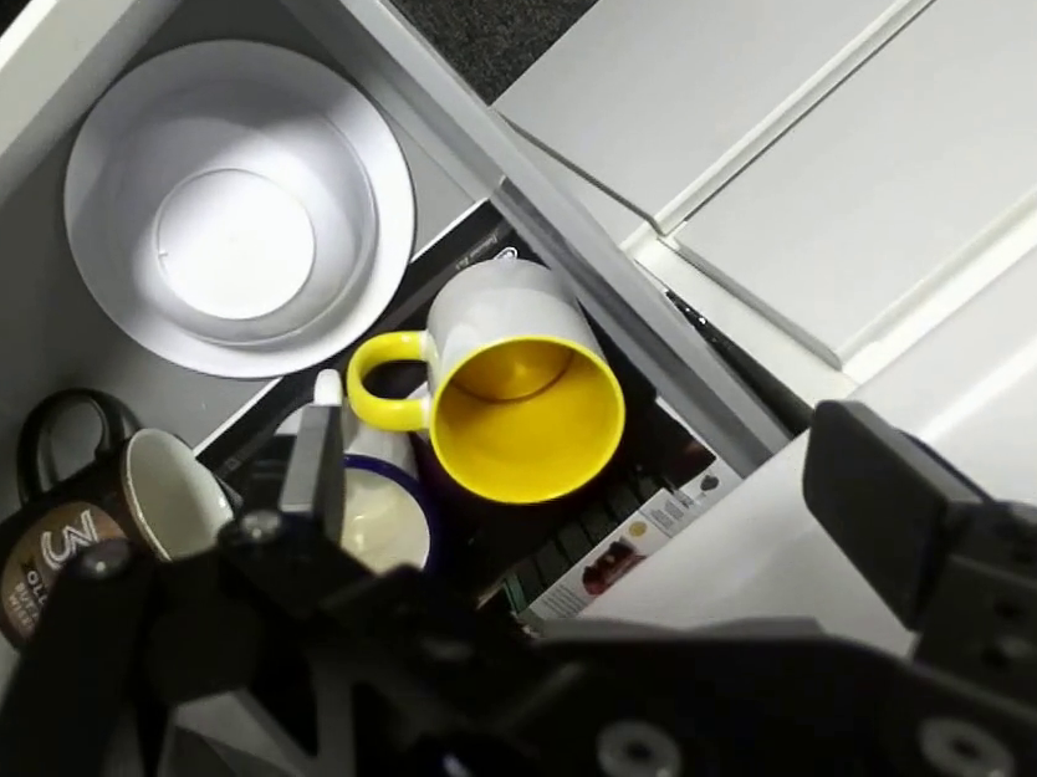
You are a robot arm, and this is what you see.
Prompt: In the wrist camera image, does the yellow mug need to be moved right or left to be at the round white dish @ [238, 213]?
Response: Left.

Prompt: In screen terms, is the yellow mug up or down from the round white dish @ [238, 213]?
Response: Down.

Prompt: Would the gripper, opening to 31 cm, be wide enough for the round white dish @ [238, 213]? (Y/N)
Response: Y.

